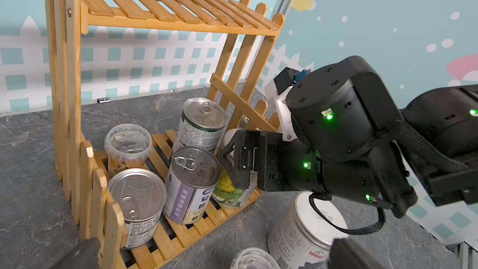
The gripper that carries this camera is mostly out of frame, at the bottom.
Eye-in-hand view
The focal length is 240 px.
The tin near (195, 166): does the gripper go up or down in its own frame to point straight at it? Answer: down
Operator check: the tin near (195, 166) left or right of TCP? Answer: left
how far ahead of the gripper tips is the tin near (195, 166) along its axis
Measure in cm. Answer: 21.6 centimeters
